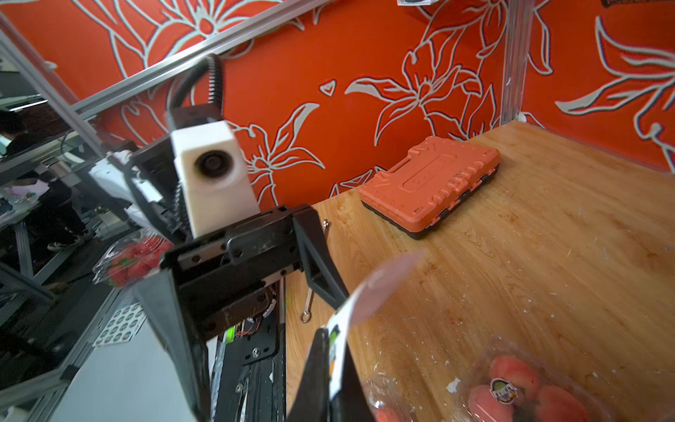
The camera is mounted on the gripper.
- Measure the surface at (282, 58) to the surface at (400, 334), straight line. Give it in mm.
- 584 mm
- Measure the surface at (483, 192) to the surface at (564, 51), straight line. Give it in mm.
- 342 mm
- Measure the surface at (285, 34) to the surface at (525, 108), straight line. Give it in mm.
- 670 mm
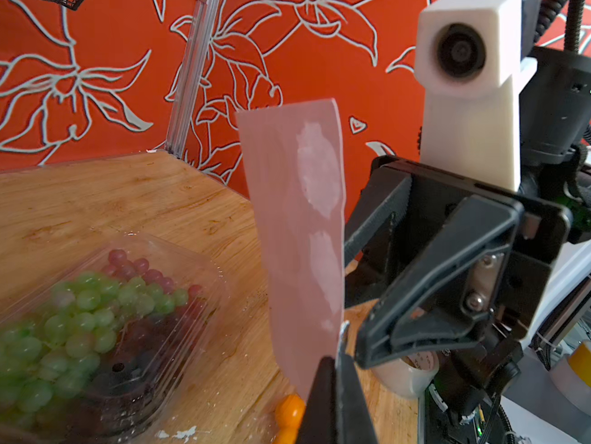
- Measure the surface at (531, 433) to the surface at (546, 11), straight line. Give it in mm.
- 575 mm
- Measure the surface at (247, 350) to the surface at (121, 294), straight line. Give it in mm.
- 165 mm
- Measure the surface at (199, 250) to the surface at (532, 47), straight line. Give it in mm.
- 513 mm
